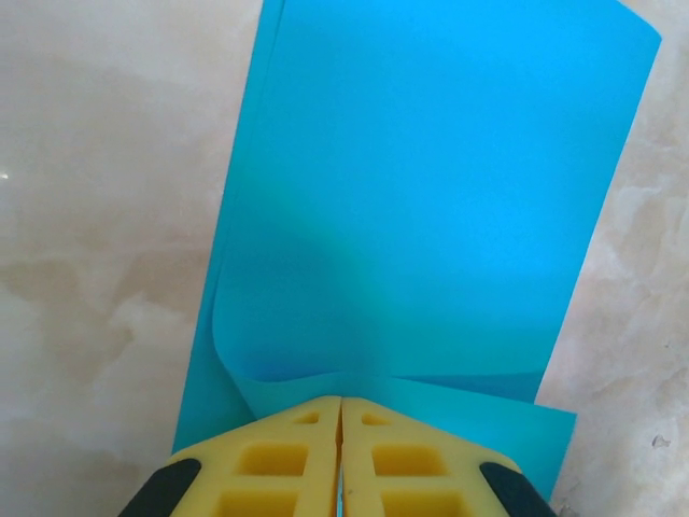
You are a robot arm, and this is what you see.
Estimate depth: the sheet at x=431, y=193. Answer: about 3.7 inches
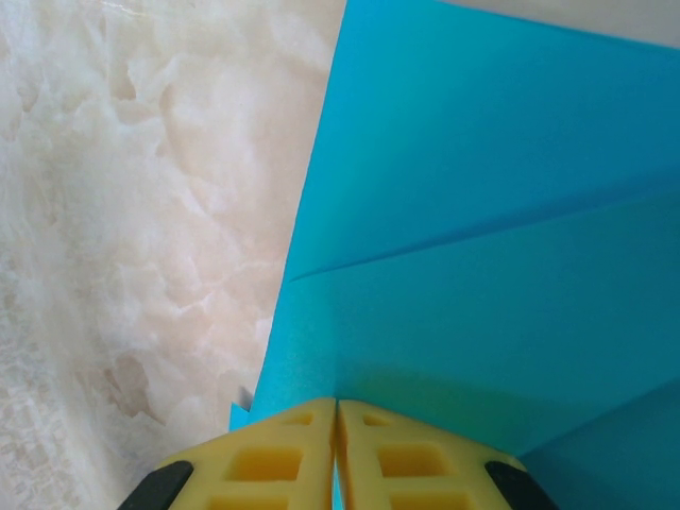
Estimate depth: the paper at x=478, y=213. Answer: about 2.5 inches
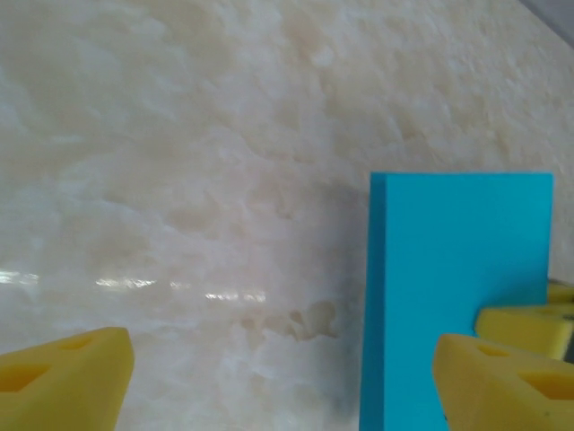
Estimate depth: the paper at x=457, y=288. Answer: about 7.1 inches
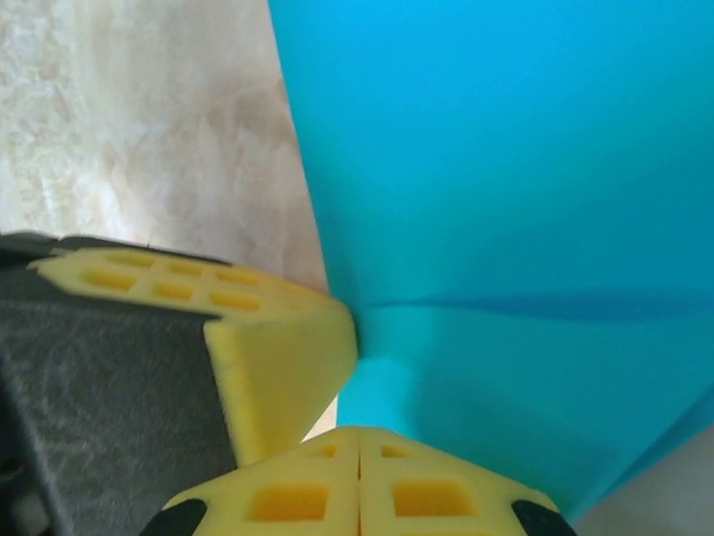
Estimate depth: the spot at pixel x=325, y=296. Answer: about 4.3 inches
